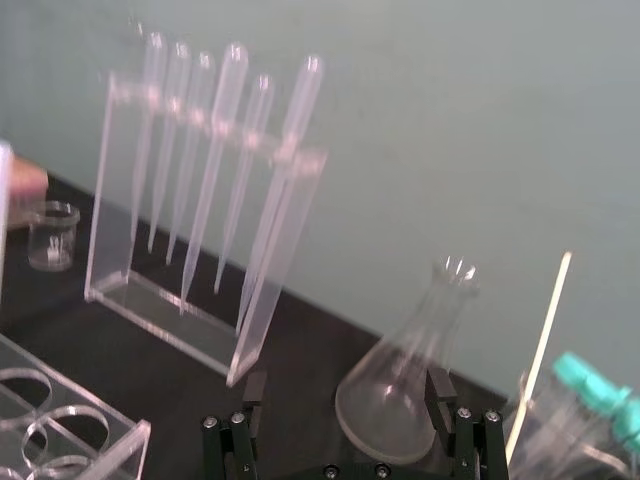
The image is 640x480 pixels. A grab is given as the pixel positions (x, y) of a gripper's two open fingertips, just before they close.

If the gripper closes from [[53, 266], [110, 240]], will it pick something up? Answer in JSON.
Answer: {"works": false, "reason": "slips"}

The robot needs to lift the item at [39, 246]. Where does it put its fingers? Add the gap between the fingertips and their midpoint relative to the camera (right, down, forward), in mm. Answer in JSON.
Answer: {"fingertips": [[12, 239], [90, 241]], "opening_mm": 61, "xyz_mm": [-253, -5, 365]}

